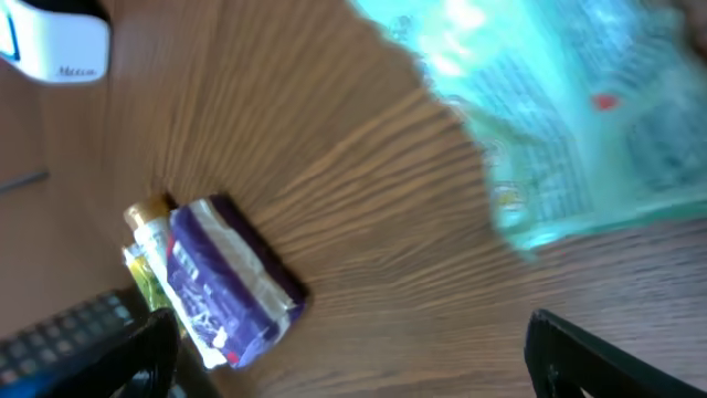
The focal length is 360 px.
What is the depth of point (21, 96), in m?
0.584
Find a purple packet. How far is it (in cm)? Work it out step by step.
Pixel: (236, 289)
Edges: (171, 215), (276, 342)
Apparent size = √((276 - 171)² + (342 - 215)²) = 165 px
Actual size ≈ 13.5 cm
Depth = focal length · actual size / apparent size = 360 · 13.5 / 165 = 29.5 cm
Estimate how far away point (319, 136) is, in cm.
21.7
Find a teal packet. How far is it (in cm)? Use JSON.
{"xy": [600, 112], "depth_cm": 10.6}
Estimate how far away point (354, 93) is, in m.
0.188
